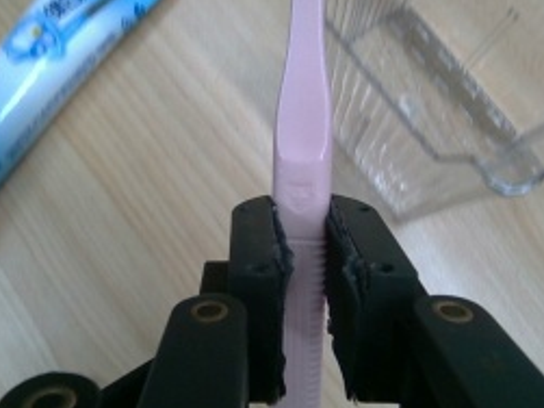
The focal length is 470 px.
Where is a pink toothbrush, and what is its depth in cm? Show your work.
Position in the image: (304, 111)
Opposite edges: (277, 208), (329, 208)
Apparent size = 329 - 277 = 52 px
True size ≈ 1.0 cm
Distance from the camera = focal length · true size / apparent size = 470 · 1.0 / 52 = 9.0 cm
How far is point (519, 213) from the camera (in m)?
0.24
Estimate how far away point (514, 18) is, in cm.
22.4
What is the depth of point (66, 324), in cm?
23.5
